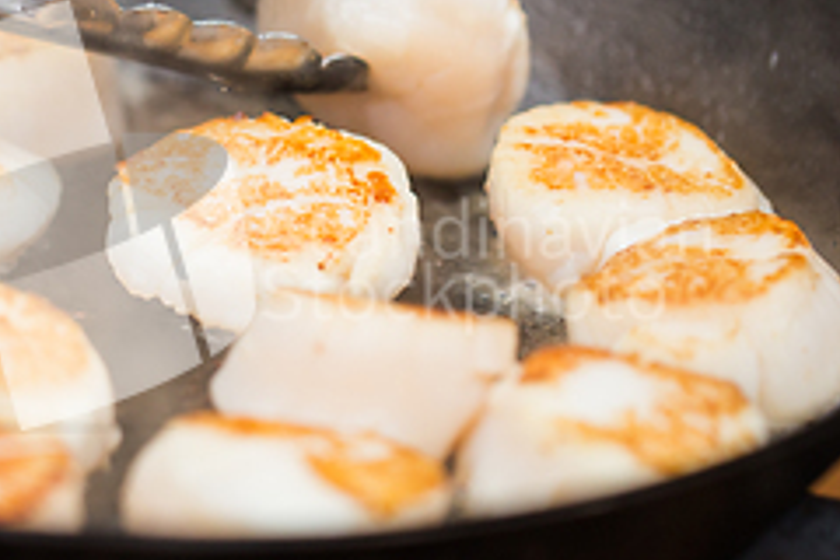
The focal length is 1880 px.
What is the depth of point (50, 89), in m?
0.367
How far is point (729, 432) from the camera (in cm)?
28.0
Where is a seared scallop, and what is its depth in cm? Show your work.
Location: (278, 481)
Edges: (127, 477), (446, 484)
Apparent size = √((446 - 127)² + (484 - 477)²) = 319 px
Actual size ≈ 4.5 cm
Depth = focal length × actual size / apparent size = 1880 × 4.5 / 319 = 26.5 cm
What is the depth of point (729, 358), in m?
0.301
